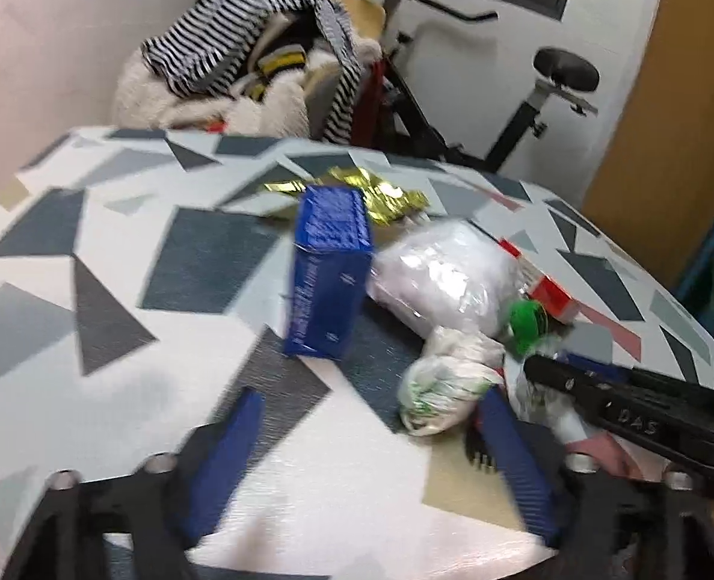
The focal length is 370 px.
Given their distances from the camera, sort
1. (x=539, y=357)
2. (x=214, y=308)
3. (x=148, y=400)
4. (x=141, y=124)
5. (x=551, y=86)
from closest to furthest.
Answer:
(x=148, y=400)
(x=539, y=357)
(x=214, y=308)
(x=141, y=124)
(x=551, y=86)

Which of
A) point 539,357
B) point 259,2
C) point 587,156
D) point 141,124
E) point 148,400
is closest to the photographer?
point 148,400

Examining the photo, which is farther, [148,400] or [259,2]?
[259,2]

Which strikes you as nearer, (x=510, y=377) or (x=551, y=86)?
(x=510, y=377)

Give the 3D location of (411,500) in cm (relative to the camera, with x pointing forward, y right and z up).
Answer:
(16.3, 2.6, -10.6)

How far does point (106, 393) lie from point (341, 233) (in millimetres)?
160

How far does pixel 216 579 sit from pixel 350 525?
68 mm

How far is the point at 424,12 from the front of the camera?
3.734 feet

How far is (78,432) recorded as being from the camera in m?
0.143

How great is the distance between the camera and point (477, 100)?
3.915 ft

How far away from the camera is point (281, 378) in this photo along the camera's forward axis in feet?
0.678

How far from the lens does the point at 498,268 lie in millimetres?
247

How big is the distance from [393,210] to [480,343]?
148 millimetres

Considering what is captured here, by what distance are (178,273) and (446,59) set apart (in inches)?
53.33

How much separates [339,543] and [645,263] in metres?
0.821

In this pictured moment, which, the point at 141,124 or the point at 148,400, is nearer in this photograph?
the point at 148,400

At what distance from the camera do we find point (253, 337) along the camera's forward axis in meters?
0.226

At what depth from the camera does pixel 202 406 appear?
180mm

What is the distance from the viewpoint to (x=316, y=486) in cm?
16.1

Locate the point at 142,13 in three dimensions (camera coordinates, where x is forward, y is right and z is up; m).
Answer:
(0.678, -0.602, 0.764)

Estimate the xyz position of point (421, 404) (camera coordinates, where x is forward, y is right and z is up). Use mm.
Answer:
(181, 33, -58)

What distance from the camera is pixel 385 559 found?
0.137 m

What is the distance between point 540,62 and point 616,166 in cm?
46.9
